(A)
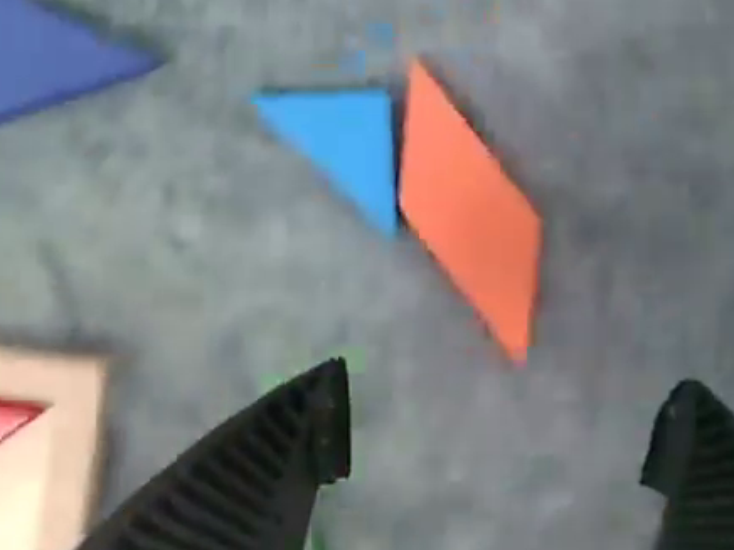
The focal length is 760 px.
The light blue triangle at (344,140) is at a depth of 18.3 cm.
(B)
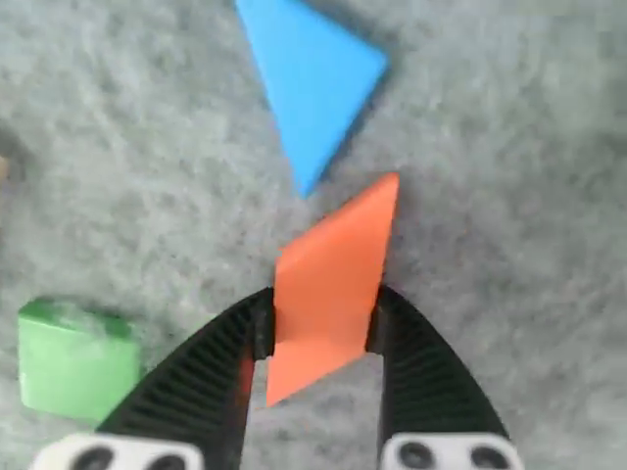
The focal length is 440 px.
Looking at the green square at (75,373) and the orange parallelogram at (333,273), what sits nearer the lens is the orange parallelogram.
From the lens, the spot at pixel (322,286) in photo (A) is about 19.0 cm away.
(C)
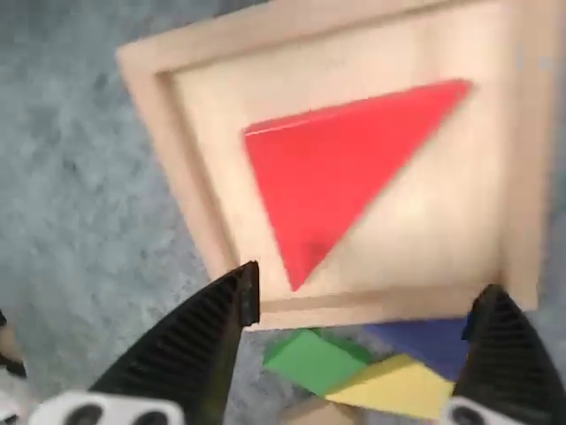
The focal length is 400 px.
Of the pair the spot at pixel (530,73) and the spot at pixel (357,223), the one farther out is the spot at pixel (357,223).
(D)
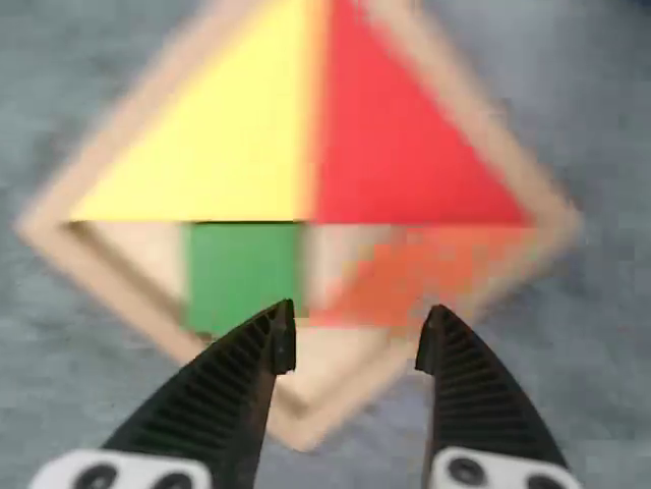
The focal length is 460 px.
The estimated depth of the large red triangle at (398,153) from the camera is 13.3 cm.
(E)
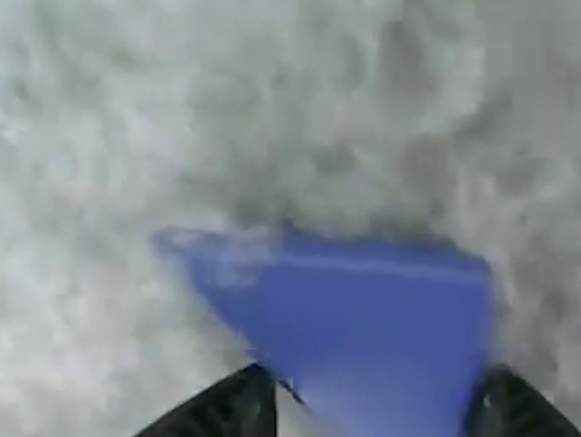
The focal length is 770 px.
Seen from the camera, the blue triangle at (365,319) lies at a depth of 11.6 cm.
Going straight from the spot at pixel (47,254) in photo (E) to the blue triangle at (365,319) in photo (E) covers 5.1 cm.
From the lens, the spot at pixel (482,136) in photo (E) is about 11.1 cm away.
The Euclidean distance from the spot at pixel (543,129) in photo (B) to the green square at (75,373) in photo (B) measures 13.4 cm.
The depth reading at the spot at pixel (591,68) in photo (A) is 19.1 cm.
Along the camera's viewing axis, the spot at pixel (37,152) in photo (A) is 19.0 cm out.
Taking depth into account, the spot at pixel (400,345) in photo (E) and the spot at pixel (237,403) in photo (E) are 2.6 cm apart.
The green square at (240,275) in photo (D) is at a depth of 14.3 cm.
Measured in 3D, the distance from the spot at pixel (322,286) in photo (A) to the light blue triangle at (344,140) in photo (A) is 3.7 cm.
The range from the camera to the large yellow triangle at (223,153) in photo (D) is 13.2 cm.
